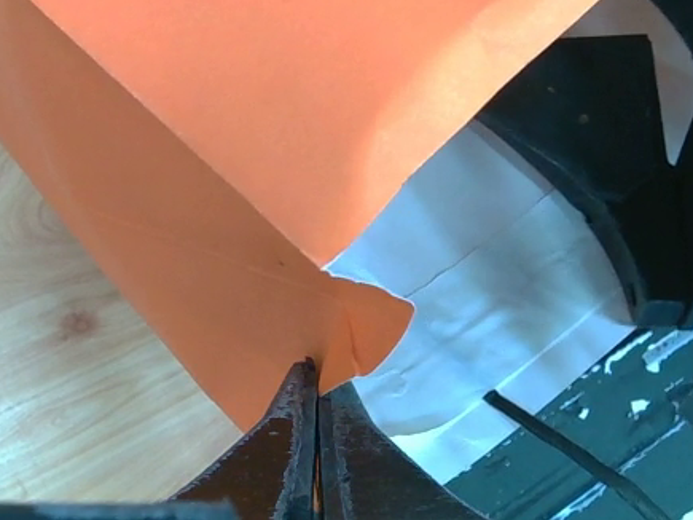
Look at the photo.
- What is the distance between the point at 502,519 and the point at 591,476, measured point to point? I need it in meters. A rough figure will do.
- 0.07 meters
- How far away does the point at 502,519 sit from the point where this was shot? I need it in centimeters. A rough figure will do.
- 38 centimeters
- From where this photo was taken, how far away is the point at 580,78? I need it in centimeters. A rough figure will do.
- 23 centimeters
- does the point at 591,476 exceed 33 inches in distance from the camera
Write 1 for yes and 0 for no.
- 0
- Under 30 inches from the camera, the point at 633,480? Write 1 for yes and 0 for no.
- 1
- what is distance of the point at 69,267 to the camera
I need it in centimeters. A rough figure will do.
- 30 centimeters
